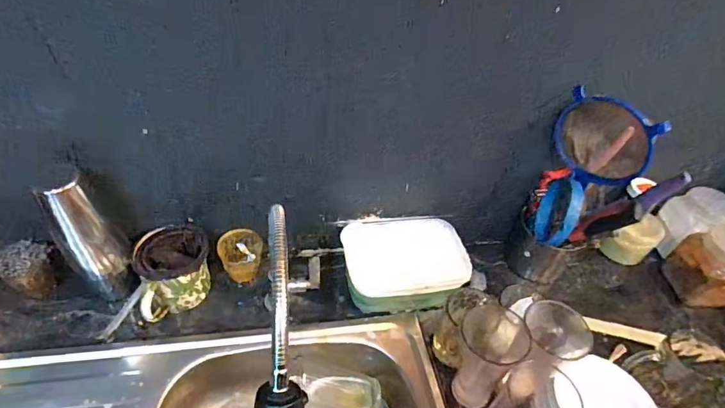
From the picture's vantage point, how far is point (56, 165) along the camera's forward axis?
0.547 m

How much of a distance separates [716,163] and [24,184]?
1179mm

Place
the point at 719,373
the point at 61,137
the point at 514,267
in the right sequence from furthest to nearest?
the point at 514,267, the point at 719,373, the point at 61,137

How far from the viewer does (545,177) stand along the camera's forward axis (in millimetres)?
748

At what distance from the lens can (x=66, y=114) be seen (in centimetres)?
51.6

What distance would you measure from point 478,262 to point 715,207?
437 millimetres

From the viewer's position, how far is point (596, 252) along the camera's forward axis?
889 mm

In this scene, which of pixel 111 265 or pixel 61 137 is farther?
pixel 111 265

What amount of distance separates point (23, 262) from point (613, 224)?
33.59 inches

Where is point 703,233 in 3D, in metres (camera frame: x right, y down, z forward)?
(0.589, 0.052, 0.783)

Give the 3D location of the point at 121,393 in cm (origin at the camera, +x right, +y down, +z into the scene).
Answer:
(-33.7, 26.5, 58.2)

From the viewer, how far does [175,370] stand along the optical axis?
24.01 inches

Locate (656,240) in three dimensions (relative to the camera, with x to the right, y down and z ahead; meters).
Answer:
(0.556, 0.070, 0.852)

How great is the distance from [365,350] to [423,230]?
226 mm

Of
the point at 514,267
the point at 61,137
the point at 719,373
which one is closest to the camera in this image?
the point at 61,137

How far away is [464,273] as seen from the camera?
2.246 feet

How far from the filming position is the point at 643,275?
0.847m

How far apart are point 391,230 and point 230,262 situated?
28.0cm

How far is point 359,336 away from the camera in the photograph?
70.5 centimetres

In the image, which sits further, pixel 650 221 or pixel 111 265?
pixel 650 221

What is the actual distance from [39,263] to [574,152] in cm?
83.6

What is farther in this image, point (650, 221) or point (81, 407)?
point (650, 221)

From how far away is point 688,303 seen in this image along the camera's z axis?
797mm
